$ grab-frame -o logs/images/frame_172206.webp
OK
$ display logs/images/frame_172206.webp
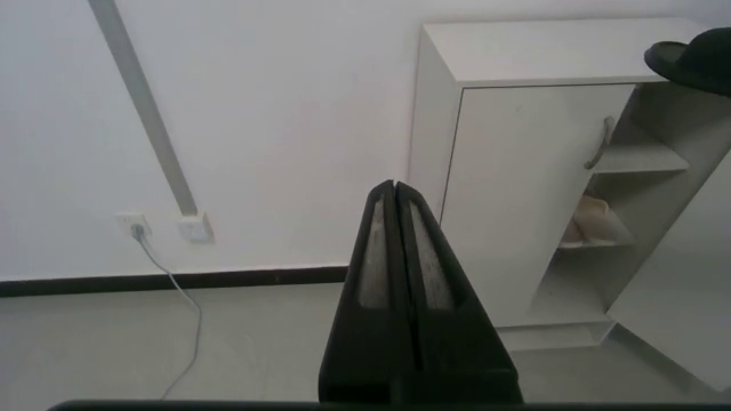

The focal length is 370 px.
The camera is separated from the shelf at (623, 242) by 72.6 cm.
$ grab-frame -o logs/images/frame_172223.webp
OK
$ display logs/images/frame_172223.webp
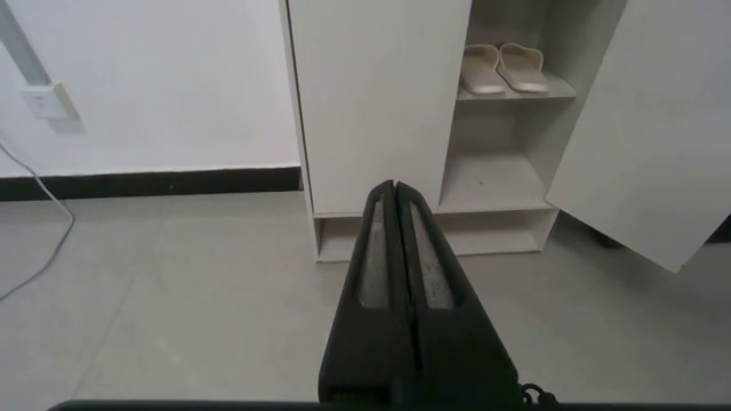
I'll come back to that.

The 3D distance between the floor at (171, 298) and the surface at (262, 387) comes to 23.9 cm.
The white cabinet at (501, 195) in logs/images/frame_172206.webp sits 52.7 cm from the camera.
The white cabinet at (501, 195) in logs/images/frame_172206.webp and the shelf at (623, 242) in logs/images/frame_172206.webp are 37.6 cm apart.
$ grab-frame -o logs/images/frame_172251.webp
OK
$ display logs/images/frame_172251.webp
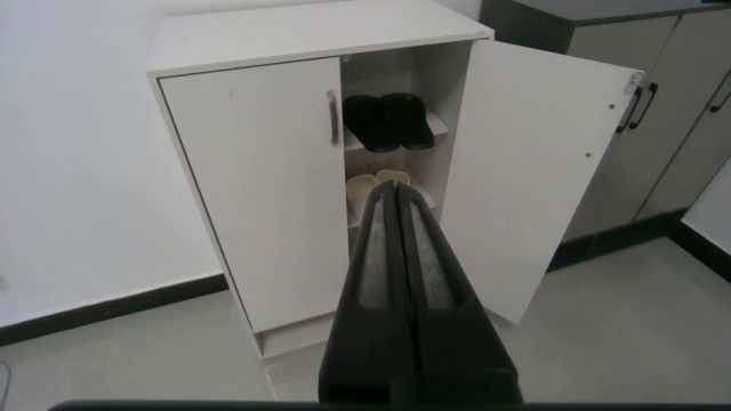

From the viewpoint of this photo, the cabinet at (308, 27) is 49.5 cm away.
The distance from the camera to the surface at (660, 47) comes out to 62.0 cm.
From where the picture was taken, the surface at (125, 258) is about 81.8 cm away.
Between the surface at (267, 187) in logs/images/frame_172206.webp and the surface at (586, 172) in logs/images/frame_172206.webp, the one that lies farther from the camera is the surface at (267, 187) in logs/images/frame_172206.webp.
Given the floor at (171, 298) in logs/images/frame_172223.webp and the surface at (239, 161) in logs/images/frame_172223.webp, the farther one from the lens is the surface at (239, 161) in logs/images/frame_172223.webp.
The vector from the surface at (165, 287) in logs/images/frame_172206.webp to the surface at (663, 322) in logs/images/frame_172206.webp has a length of 112.1 cm.
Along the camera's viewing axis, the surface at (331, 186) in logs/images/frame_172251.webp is 56.4 cm out.
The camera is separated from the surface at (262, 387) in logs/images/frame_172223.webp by 54.1 cm.
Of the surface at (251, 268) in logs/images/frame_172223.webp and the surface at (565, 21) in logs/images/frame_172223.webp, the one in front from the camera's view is the surface at (565, 21) in logs/images/frame_172223.webp.
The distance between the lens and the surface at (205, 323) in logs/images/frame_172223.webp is 61.5 cm.
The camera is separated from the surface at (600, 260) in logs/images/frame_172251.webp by 104.3 cm.
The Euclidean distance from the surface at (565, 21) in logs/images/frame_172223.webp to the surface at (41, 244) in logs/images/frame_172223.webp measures 103.6 cm.
